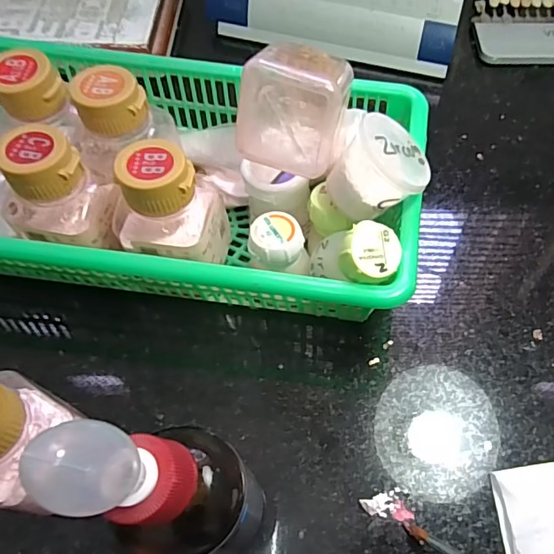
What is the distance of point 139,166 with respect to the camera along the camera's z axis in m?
0.215

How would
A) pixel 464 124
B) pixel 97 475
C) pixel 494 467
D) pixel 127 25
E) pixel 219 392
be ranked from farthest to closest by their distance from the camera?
pixel 127 25, pixel 464 124, pixel 219 392, pixel 494 467, pixel 97 475

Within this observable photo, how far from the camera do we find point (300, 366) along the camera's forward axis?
241 millimetres

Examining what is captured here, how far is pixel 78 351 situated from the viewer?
25.9 centimetres

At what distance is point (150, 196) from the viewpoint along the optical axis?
0.213 m

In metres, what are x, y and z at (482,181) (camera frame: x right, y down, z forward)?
(0.129, -0.059, 0.295)

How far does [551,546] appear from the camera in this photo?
18.1 centimetres

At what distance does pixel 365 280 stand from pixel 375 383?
0.214 feet

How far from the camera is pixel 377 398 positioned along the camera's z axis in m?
0.228

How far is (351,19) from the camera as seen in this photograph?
0.349 metres

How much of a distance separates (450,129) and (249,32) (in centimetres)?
16.0

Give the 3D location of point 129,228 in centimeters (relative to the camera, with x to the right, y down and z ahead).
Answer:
(-6.6, -2.0, 24.0)

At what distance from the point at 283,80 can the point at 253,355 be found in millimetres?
126

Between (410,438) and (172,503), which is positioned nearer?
(172,503)

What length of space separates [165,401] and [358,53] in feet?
0.887

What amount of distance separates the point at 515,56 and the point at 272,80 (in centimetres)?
24.0

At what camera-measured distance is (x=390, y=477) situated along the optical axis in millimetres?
208

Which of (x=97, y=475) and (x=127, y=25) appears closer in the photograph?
(x=97, y=475)

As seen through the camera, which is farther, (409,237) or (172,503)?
(409,237)

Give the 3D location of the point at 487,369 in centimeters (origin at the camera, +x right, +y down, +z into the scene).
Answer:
(10.7, 4.7, 23.0)

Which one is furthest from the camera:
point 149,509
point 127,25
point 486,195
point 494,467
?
point 127,25

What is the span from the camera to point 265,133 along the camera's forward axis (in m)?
0.211

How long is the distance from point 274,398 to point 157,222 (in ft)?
0.327
